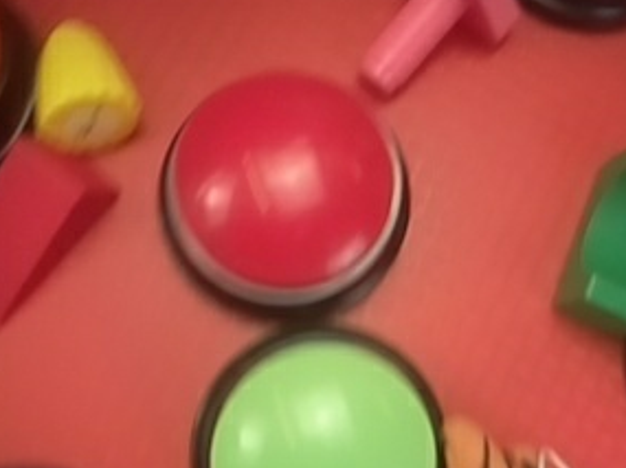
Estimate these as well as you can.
Which one is closer to the lens, pixel (345, 383) or pixel (88, 183), in this image?
(A) pixel (88, 183) (B) pixel (345, 383)
(B)

how about pixel (554, 332), is it farther than 0.35m from the camera
(A) Yes (B) No
(B)

What's the depth of pixel (475, 12) in this frame?
(A) 0.27m (B) 2.25m (C) 0.55m (D) 1.11m
(A)

Work out how far pixel (477, 34) is from the camera's viewpoint.
(A) 0.17m (B) 0.29m (C) 0.06m (D) 0.10m
(B)

Give me the depth of pixel (345, 64).
(A) 0.58m (B) 0.29m
(B)

